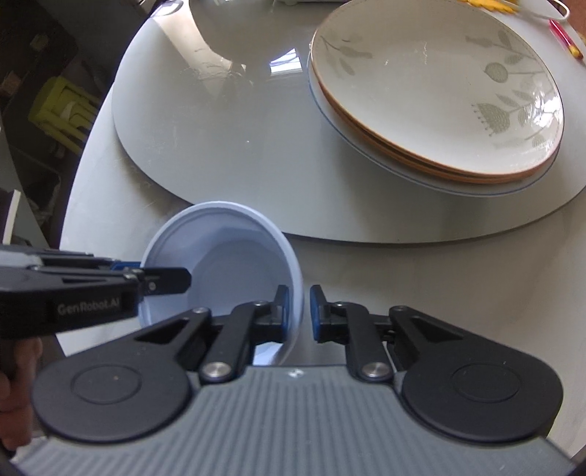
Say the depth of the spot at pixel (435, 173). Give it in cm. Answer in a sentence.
The camera sees the spot at pixel (435, 173) at a depth of 13.3 centimetres.
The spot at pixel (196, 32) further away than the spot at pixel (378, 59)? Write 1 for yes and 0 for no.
1
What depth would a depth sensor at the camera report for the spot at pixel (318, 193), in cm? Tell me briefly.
The depth of the spot at pixel (318, 193) is 19.1 centimetres.
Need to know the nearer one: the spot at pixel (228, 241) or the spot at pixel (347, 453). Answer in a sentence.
Between the spot at pixel (228, 241) and the spot at pixel (347, 453), the one more in the foreground is the spot at pixel (347, 453).
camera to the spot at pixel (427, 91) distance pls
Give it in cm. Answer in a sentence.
The distance between the lens and the spot at pixel (427, 91) is 16.5 centimetres.
